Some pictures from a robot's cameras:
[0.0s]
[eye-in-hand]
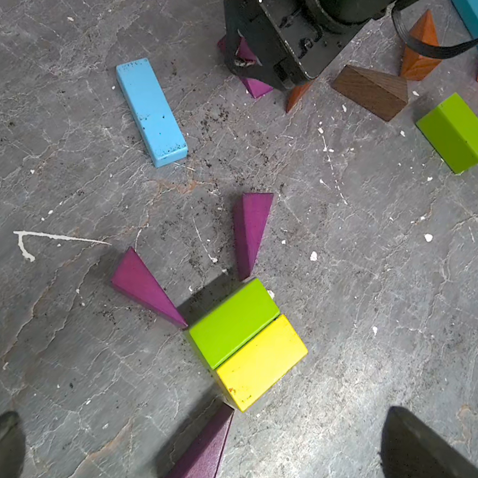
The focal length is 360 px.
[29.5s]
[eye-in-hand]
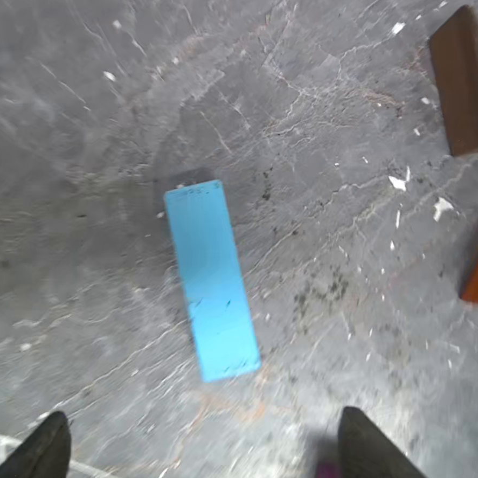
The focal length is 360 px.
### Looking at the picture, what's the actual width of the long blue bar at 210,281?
29 mm.

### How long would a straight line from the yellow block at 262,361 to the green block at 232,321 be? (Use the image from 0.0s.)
31 mm.

